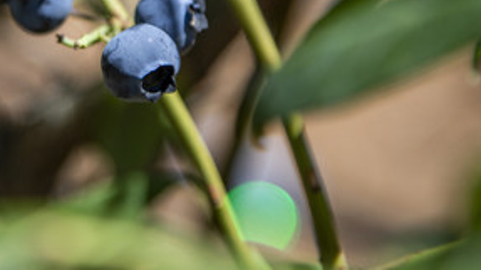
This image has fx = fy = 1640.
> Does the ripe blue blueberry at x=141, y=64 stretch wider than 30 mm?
no
